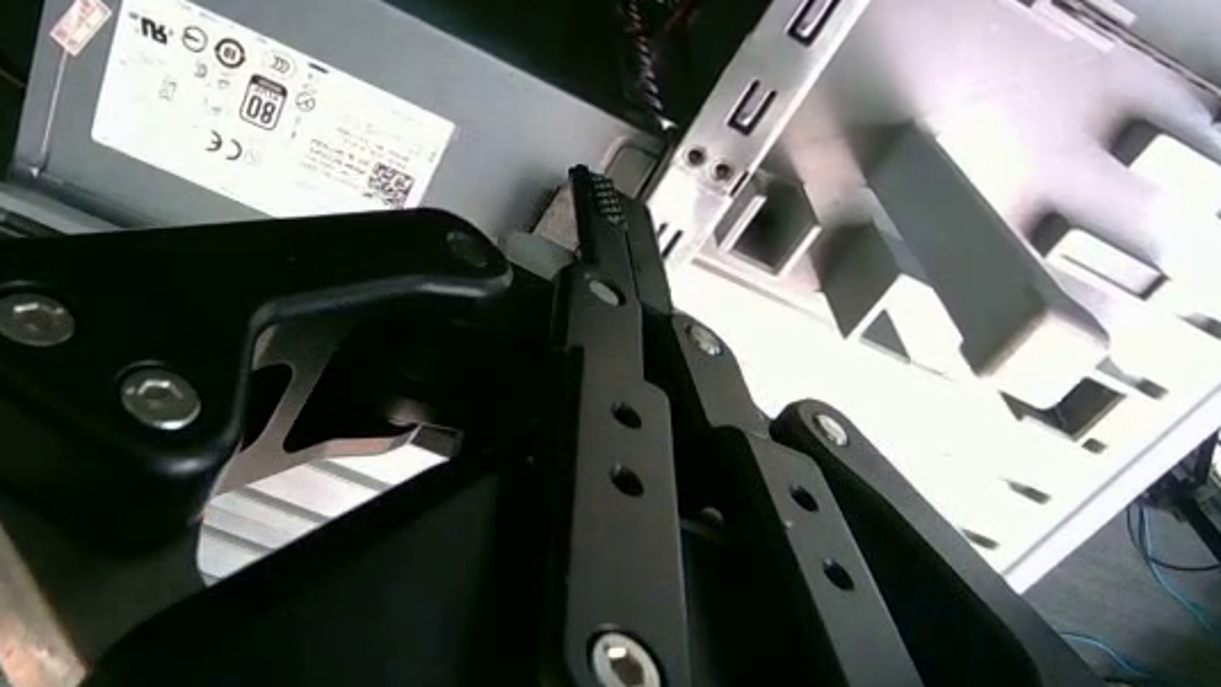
What would the white label at pixel <215, 103> measure tip to tip? [millimetres] Answer in JSON. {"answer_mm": 77}
what is distance of the white label at pixel <215, 103> to the camera
[millimetres] Answer in JSON. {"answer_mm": 209}
